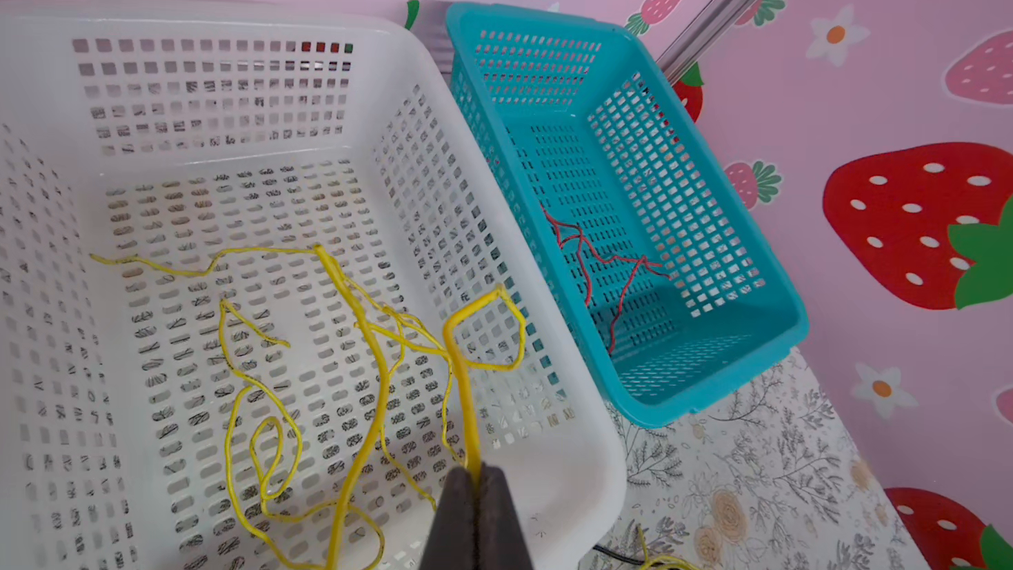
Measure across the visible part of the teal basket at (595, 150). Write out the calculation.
Physical size ≈ 35.1 cm
Opposite edges: (533, 11), (725, 395)
Size in the image = sqrt((725 - 533)^2 + (395 - 11)^2) = 429 px
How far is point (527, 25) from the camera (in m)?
0.447
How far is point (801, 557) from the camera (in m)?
0.423
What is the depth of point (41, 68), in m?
0.250
